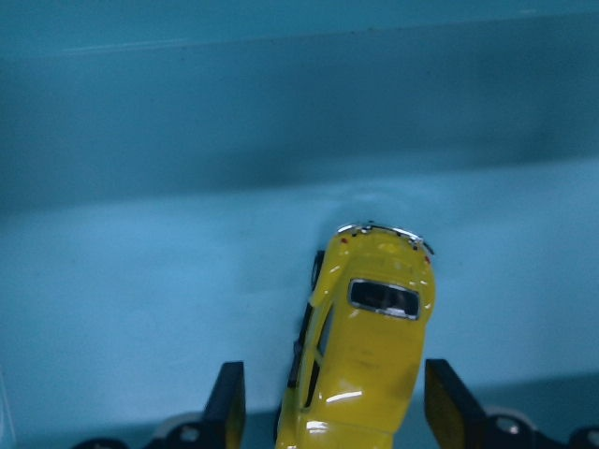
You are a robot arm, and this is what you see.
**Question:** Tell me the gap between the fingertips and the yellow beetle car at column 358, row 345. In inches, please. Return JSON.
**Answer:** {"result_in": 0.8}

